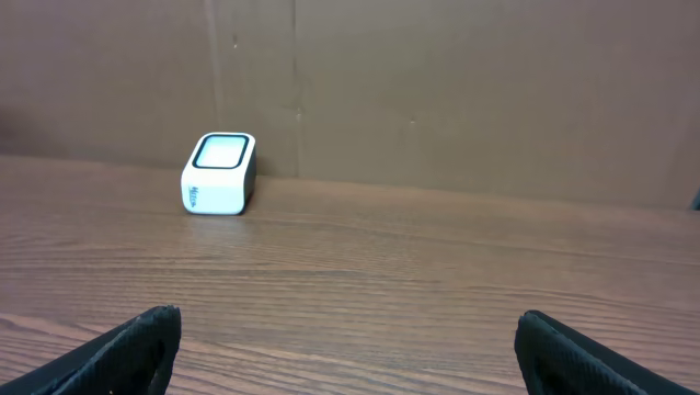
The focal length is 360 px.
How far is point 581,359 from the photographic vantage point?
2.73 inches

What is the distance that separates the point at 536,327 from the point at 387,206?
1.546ft

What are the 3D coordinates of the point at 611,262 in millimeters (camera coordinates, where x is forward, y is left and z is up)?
(441, -326, -81)

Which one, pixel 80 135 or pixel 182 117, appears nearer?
pixel 182 117

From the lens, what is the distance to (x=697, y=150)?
1.785 feet

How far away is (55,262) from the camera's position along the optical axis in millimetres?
404

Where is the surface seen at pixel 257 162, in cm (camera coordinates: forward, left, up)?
(65.3, 16.9, 6.4)

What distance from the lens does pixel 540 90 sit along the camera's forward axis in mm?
536

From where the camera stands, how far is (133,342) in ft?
0.250

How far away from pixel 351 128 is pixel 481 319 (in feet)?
1.211

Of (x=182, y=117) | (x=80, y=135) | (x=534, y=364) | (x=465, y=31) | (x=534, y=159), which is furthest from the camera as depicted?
(x=80, y=135)

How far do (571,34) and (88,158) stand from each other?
88.1 cm

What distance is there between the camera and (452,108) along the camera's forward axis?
1.850 feet

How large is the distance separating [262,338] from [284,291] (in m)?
0.065

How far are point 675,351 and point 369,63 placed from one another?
1.619ft

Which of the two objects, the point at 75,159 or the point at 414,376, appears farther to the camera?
the point at 75,159

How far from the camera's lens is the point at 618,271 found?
0.425m

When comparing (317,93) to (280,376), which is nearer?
(280,376)

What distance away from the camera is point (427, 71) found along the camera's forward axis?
547 mm

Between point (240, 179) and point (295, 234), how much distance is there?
0.363 feet

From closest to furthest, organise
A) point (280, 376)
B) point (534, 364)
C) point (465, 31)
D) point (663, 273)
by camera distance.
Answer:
point (534, 364) < point (280, 376) < point (663, 273) < point (465, 31)

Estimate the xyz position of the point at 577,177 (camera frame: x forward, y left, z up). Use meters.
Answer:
(0.583, -0.375, 0.033)

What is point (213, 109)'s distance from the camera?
62.2cm
